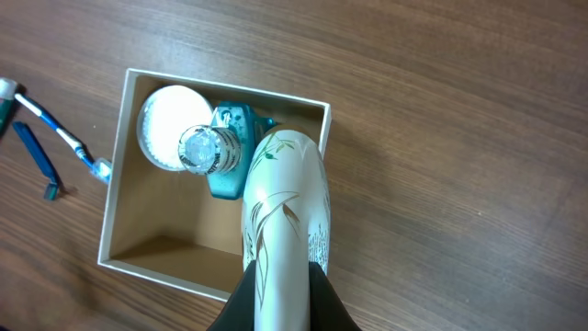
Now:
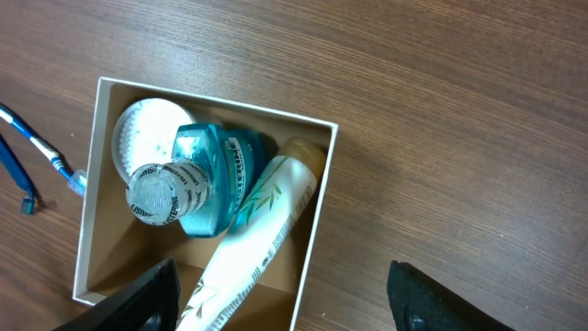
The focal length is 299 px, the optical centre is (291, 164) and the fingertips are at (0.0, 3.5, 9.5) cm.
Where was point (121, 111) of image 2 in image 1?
[145, 98]
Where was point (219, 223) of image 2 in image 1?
[240, 187]
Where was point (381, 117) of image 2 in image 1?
[372, 109]
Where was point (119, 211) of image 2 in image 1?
[139, 190]
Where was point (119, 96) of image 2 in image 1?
[143, 86]
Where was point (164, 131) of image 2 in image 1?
[185, 117]
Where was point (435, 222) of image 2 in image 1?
[421, 202]
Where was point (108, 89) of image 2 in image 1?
[134, 79]
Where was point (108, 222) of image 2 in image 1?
[129, 199]
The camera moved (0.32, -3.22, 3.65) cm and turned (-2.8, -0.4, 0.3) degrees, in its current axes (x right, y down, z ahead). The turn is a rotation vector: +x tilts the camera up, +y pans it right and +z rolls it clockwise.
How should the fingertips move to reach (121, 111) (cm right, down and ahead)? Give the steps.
Match in image 1: (145, 98)
Lens distortion: small
Corrected for the turn = (145, 98) rotated by (2.8, 0.4, -0.3) degrees = (145, 84)
Disparity in y = 84 - 111 = -27 px
Pixels from centre = 84 - 164 = -80 px
Depth = (focal length × move down - pixels from centre × move ahead) / disparity = (299 × (-3.22) - (-80) × 3.65) / (-27) = (-962.78 - (-292)) / (-27) = -670.78 / (-27) = 24.8 cm
Right of the camera = (x - centre x) × depth / focal length = (121 - 291) × 24.8 / 299 = -14.1 cm
Down from the camera = (y - centre y) × depth / focal length = (111 - 164) × 24.8 / 299 = -4.4 cm
From the fingertips = (right, down, depth) - fingertips = (-14.1, -4.4, 24.8) - (0.0, 3.5, 9.5) = (-14.1, -7.9, 15.3) cm
Would closing now pinch that exact spot? no
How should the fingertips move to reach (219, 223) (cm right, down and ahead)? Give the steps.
Match in image 1: (240, 187)
Lens distortion: small
Corrected for the turn = (240, 187) rotated by (2.8, 0.4, -0.3) degrees = (242, 173)
Disparity in y = 173 - 223 = -50 px
Pixels from centre = 173 - 164 = 9 px
Depth = (focal length × move down - pixels from centre × move ahead) / disparity = (299 × (-3.22) - 9 × 3.65) / (-50) = (-962.78 - 32.85) / (-50) = -995.63 / (-50) = 19.9 cm
Right of the camera = (x - centre x) × depth / focal length = (219 - 291) × 19.9 / 299 = -4.8 cm
Down from the camera = (y - centre y) × depth / focal length = (223 - 164) × 19.9 / 299 = 3.9 cm
From the fingertips = (right, down, depth) - fingertips = (-4.8, 3.9, 19.9) - (0.0, 3.5, 9.5) = (-4.8, 0.4, 10.4) cm
Would closing now pinch that exact spot? no
